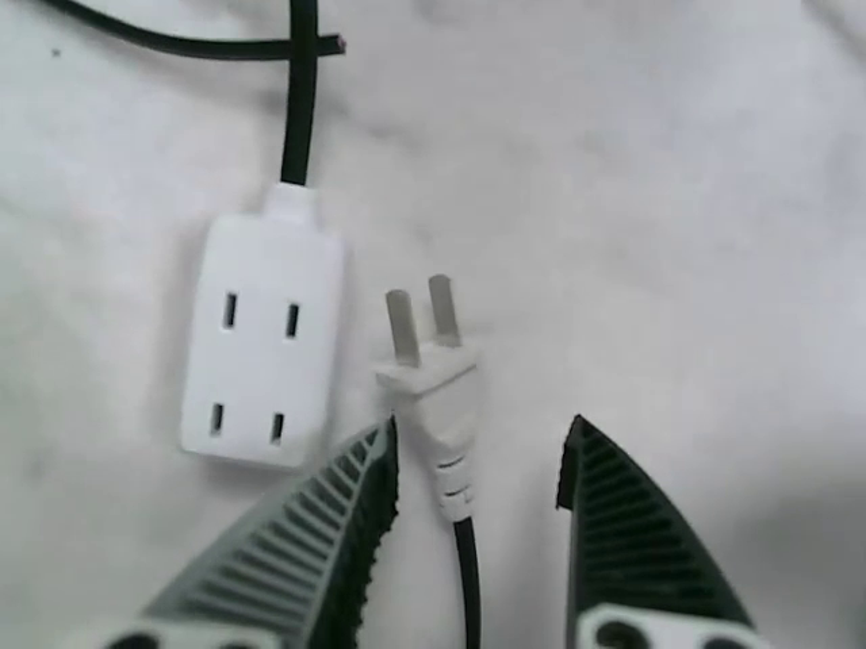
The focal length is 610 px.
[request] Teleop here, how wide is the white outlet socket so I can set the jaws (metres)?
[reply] 0.032 m or so.
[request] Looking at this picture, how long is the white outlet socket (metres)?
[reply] 0.063 m.
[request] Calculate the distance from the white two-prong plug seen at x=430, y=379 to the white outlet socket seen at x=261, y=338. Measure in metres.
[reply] Just about 0.039 m.
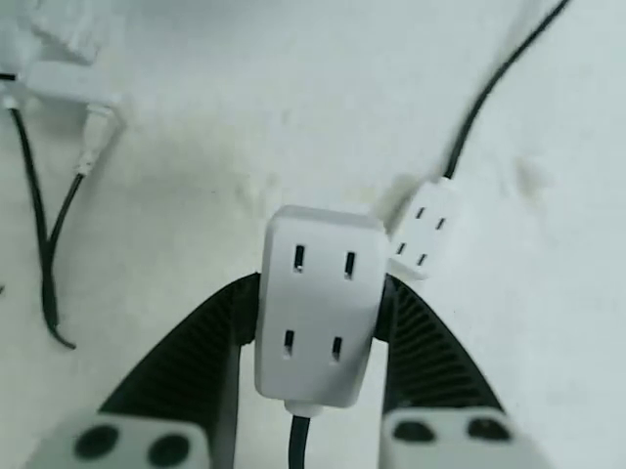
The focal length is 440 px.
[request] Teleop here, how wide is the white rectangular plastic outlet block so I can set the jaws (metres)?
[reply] 0.033 m or so.
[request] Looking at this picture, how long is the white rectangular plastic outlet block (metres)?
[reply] 0.057 m.
